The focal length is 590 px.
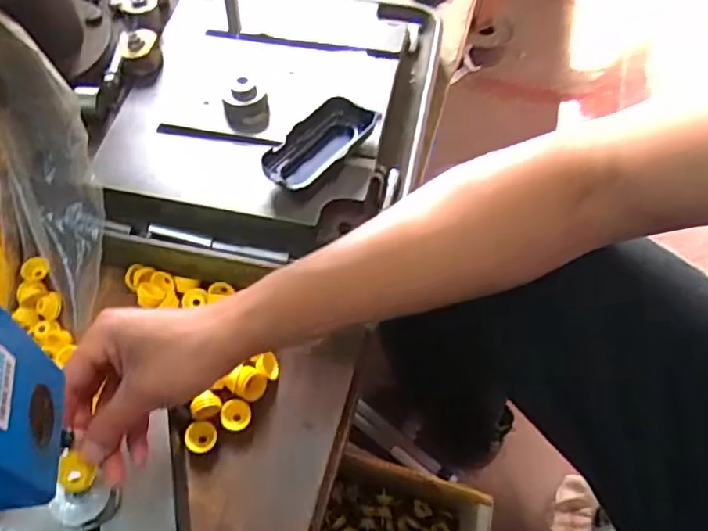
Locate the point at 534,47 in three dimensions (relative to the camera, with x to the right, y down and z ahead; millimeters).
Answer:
(384, -474, 1348)

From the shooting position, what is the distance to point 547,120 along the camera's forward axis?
122.8 cm

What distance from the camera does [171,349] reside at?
0.338 m

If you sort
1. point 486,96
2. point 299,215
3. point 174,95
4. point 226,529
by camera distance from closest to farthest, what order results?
1. point 226,529
2. point 299,215
3. point 174,95
4. point 486,96

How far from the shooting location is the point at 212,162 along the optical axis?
1.722ft

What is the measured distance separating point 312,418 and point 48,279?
0.878 ft

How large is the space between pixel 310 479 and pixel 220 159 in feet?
0.939

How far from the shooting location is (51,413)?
0.250 meters

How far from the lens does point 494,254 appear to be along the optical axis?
0.386m

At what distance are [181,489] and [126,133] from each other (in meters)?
0.328

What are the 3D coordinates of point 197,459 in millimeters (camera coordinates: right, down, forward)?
(-123, 152, 448)

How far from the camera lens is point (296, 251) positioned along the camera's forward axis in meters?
0.504

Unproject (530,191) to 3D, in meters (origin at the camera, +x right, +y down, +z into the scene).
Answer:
(0.104, -0.044, 0.371)

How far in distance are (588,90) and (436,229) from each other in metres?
1.002

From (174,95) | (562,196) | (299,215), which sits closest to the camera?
(562,196)

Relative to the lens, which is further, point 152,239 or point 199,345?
point 152,239

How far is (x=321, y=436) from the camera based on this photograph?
0.477 m

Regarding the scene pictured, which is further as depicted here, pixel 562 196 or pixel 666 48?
pixel 666 48

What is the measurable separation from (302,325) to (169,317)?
0.084m

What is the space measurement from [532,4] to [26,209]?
1205 millimetres

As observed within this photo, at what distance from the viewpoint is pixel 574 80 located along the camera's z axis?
123.4cm

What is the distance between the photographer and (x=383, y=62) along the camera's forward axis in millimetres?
607

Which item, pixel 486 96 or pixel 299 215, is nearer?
pixel 299 215
